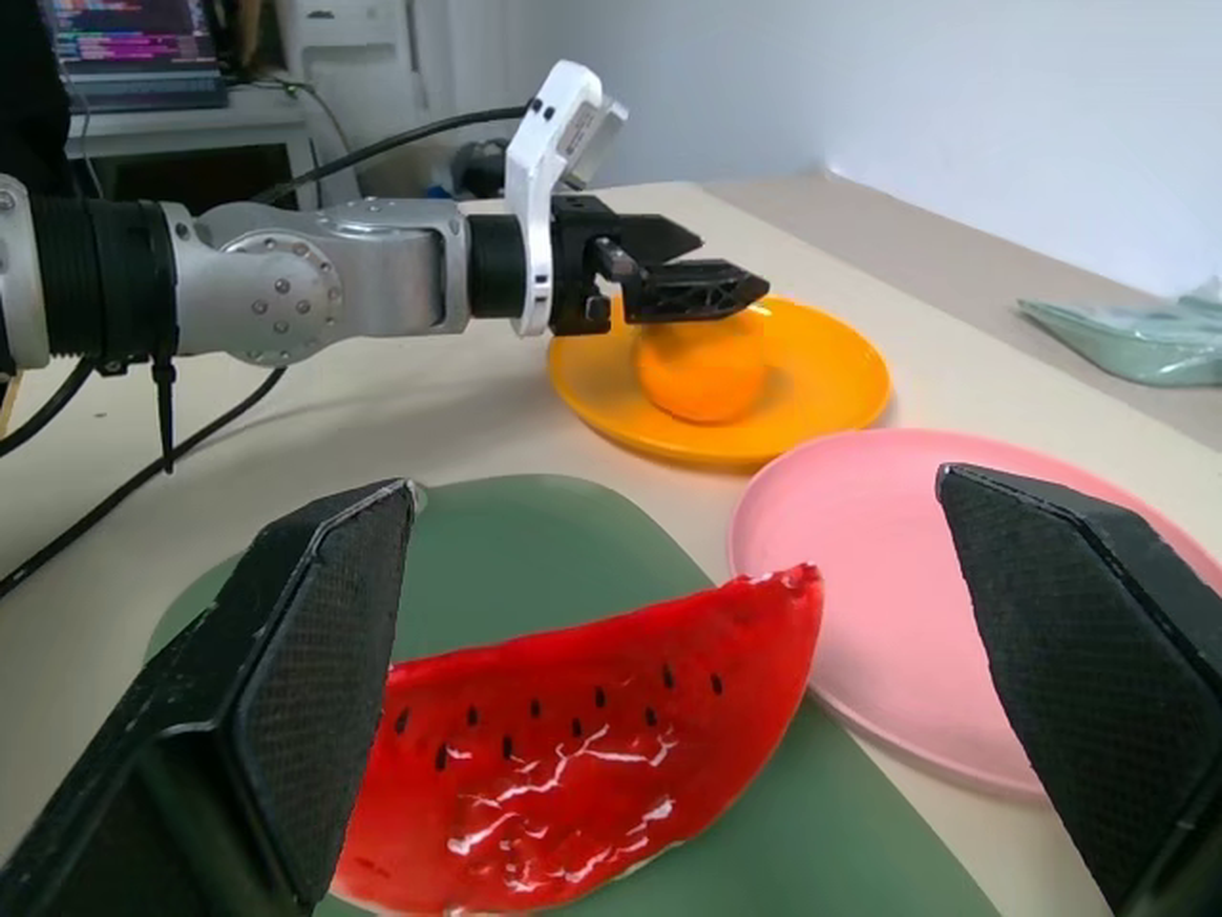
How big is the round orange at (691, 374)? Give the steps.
True span ~ 7.0 cm
Edges: (640, 384), (769, 360)
Apparent span = sqrt((769 - 640)**2 + (384 - 360)**2) = 131 px
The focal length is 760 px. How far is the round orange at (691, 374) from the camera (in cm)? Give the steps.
Distance = focal length * true span / apparent span = 760 * 7.0 / 131 = 40.6 cm
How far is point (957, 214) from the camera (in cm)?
76.9
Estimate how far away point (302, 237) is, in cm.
29.5
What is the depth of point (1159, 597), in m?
0.064
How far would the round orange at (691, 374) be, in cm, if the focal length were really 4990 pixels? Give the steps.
Distance = focal length * true span / apparent span = 4990 * 7.0 / 131 = 266.6 cm
